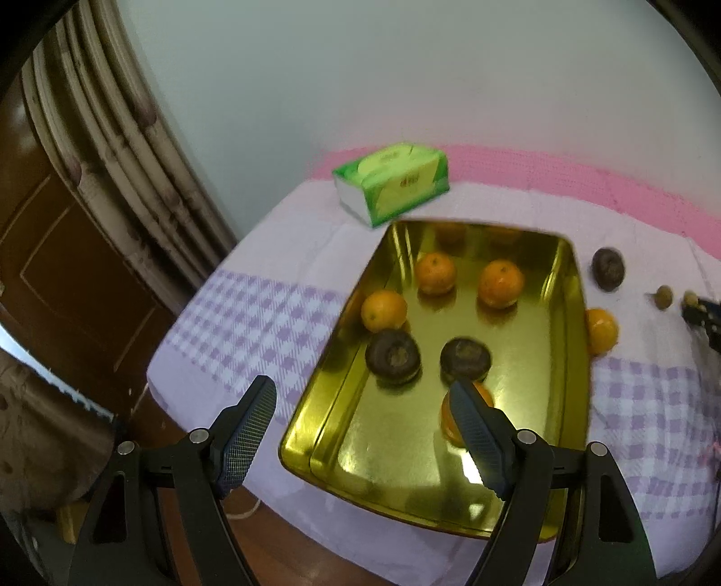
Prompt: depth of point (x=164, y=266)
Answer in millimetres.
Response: The camera is 857 mm from point (x=164, y=266).

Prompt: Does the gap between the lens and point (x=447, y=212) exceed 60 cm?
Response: No.

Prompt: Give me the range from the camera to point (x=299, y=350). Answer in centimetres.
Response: 25.0 cm or so.

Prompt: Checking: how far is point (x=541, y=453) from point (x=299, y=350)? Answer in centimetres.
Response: They're about 21.9 cm apart.

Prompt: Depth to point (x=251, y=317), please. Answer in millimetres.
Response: Its depth is about 298 mm.

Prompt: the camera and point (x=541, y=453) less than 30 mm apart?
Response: No.

